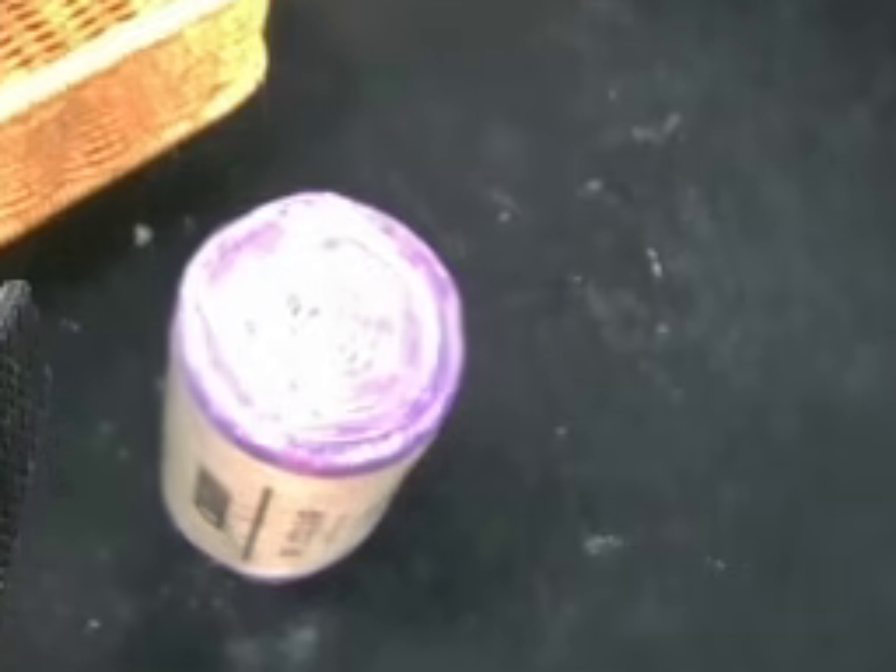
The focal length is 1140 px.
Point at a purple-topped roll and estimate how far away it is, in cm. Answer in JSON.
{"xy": [320, 327], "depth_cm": 23.7}
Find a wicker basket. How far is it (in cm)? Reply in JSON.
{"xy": [117, 64], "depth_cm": 31.8}
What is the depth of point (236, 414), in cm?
22.7
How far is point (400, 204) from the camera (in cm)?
38.8
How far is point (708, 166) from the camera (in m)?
0.42
